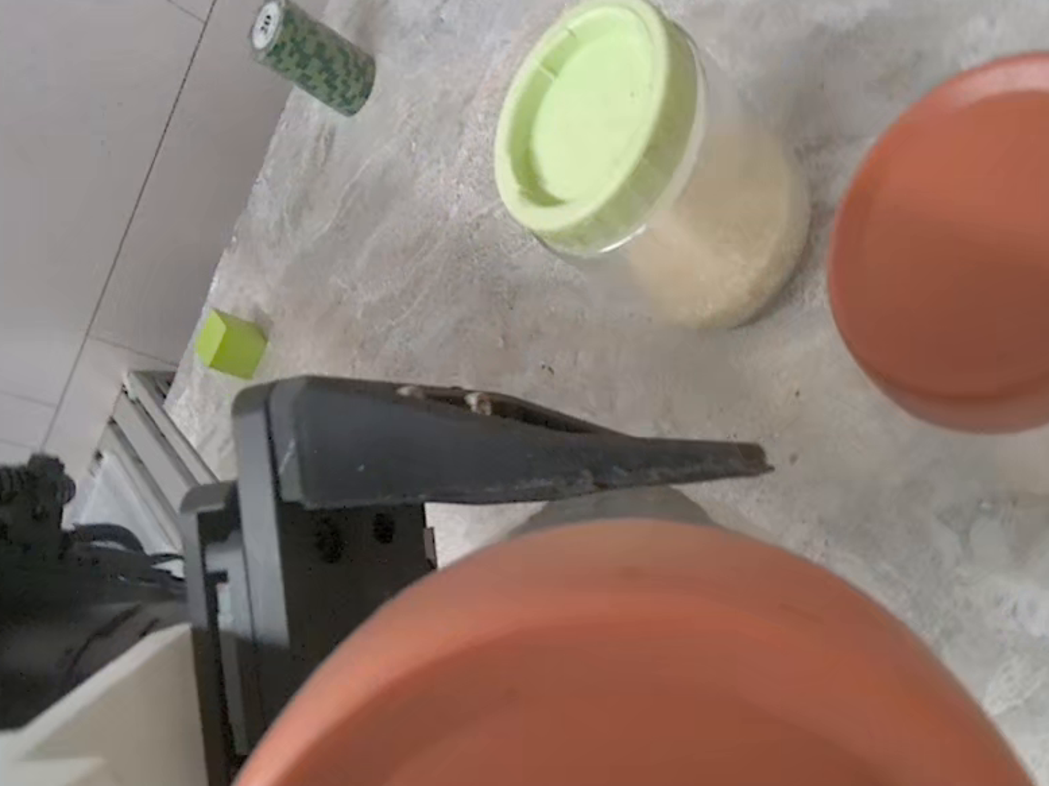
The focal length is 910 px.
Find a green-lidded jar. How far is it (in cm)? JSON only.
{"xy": [646, 179], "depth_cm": 30.2}
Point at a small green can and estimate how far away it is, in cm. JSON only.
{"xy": [295, 45], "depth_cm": 56.1}
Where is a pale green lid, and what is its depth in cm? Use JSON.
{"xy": [602, 95], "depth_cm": 32.2}
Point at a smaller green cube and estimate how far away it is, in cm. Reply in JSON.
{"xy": [224, 343], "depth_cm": 61.5}
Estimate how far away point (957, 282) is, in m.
0.221
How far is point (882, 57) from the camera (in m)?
0.369
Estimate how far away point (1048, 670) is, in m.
0.297
